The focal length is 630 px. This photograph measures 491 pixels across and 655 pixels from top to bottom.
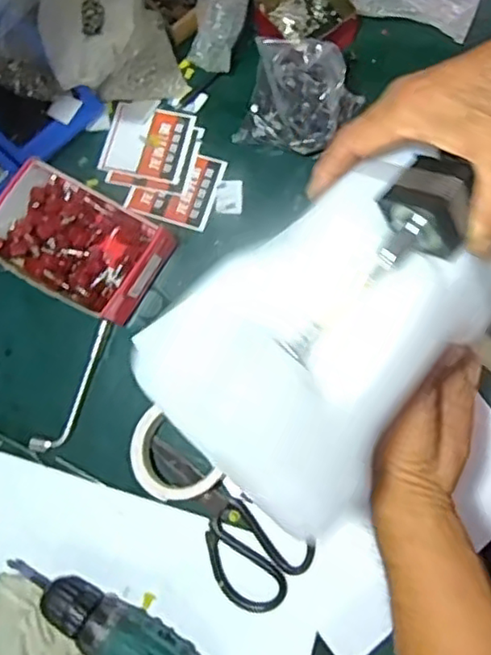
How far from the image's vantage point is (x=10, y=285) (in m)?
0.765

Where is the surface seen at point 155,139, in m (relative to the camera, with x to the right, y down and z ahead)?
(-0.107, -0.234, 0.754)

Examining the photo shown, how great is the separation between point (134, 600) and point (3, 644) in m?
0.118

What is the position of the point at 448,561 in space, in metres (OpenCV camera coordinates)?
(0.133, 0.142, 0.426)

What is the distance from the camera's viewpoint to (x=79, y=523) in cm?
73.9

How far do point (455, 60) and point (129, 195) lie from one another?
0.492m

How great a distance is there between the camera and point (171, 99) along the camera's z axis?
75.7 cm

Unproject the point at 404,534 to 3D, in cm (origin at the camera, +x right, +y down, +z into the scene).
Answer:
(10.7, 12.9, 43.7)

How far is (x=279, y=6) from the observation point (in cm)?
74.4

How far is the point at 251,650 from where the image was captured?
70.0cm

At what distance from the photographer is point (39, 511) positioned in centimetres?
74.0

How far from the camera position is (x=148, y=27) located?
719mm

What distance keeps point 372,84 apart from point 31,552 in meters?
0.634

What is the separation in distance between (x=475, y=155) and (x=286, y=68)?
410 millimetres

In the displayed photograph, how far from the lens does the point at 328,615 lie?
699 mm

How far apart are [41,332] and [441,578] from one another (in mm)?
515

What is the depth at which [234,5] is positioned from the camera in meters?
0.694

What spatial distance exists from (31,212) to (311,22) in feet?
1.340
